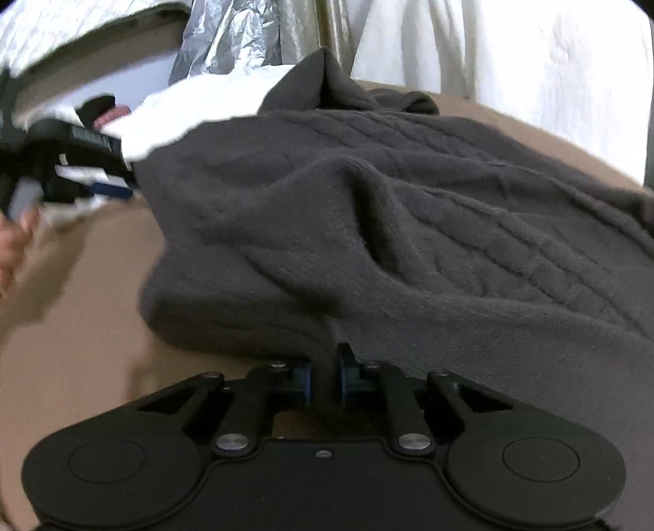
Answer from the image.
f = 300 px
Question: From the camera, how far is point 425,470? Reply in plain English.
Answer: Point 425,470 sits about 1.8 inches away.

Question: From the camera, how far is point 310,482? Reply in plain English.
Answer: Point 310,482 sits about 1.7 inches away.

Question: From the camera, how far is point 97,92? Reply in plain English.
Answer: Point 97,92 sits about 26.1 inches away.

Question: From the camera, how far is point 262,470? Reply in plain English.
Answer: Point 262,470 sits about 1.8 inches away.

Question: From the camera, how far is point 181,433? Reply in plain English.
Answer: Point 181,433 sits about 2.1 inches away.

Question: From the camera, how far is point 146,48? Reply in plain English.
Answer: Point 146,48 sits about 28.1 inches away.

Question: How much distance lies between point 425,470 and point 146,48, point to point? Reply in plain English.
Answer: roughly 47.8 inches

